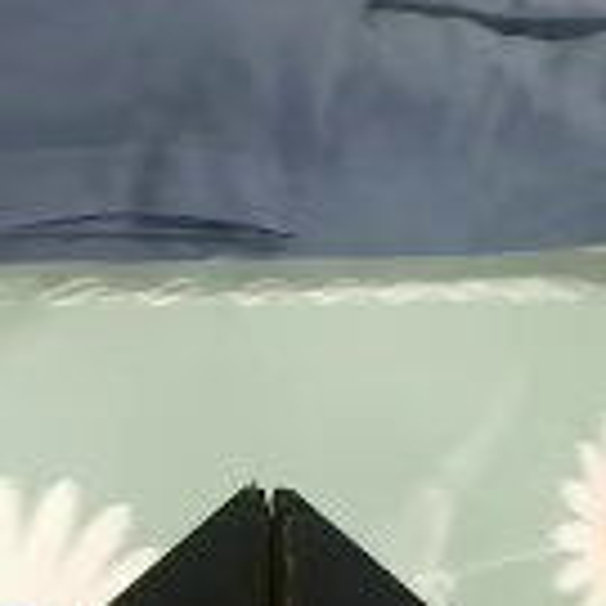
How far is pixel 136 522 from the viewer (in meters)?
0.333

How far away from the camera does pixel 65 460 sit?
1.045 ft

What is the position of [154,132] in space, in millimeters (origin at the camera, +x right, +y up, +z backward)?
(-46, 53, -341)

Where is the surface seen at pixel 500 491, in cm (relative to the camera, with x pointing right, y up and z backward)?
(8.0, -7.7, -43.5)

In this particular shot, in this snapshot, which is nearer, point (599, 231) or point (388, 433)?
point (388, 433)

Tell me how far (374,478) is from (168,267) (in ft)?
0.375

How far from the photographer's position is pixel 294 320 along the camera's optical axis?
1.224 ft

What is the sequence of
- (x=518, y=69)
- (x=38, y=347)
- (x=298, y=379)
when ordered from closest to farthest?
(x=38, y=347) < (x=298, y=379) < (x=518, y=69)

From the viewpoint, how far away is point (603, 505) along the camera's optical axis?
0.476 m

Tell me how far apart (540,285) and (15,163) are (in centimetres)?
23.2

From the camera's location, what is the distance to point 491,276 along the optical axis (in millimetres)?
434

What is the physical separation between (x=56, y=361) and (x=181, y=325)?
45 millimetres

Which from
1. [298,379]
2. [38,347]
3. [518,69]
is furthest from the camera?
[518,69]

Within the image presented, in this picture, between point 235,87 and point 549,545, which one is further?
point 549,545

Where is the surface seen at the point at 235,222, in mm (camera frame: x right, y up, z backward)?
(-22, 27, -359)

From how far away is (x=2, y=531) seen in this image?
1.002 feet

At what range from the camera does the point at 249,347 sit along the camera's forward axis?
0.361 m

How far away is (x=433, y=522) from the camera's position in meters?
0.411

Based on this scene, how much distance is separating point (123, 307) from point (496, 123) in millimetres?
183

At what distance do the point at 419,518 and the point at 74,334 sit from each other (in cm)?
15.9

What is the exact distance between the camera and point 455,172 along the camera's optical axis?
42.3 centimetres

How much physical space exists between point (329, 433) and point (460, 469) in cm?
6.8
